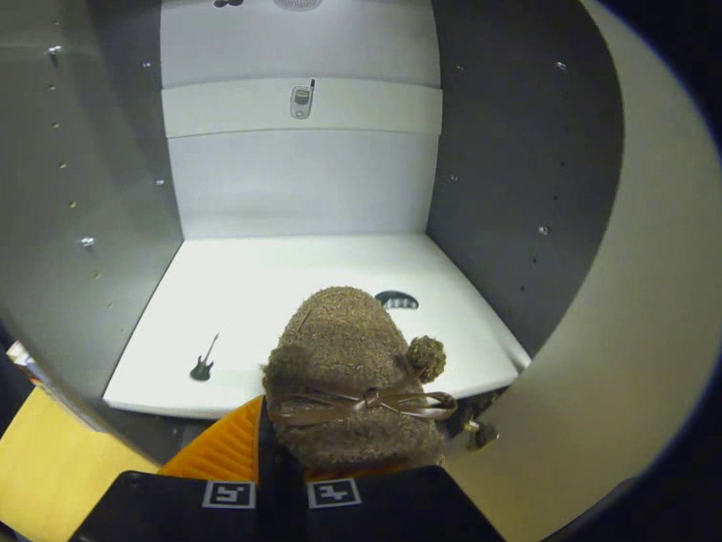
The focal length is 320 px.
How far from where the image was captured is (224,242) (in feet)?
1.223

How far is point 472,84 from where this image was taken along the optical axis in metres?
0.266

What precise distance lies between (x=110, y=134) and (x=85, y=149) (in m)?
0.042

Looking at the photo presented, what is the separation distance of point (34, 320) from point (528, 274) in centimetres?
34.9

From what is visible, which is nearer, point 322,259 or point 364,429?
point 364,429

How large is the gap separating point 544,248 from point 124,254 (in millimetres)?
344

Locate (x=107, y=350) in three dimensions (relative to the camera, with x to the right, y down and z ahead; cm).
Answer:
(-17.8, 6.9, 16.8)

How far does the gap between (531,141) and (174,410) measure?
13.91 inches

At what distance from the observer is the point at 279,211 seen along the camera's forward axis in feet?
1.260

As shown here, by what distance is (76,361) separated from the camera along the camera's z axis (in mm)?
128

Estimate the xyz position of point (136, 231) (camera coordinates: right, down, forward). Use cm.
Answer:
(-19.8, -4.2, 22.9)

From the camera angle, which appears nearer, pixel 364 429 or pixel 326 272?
pixel 364 429

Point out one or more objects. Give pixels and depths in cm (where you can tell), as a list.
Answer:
- fuzzy brown shoe (347, 379)
- small guitar sticker (203, 361): 20.1 cm
- white cabinet shelf (256, 294): 28.5 cm
- phone sticker (301, 100): 30.6 cm
- shoe cabinet (298, 157): 34.7 cm

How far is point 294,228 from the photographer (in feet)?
1.324

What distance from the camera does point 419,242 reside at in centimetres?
41.7

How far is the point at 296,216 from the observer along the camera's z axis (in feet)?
1.295

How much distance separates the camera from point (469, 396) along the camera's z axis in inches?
8.59

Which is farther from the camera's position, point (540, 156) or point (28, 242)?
point (540, 156)
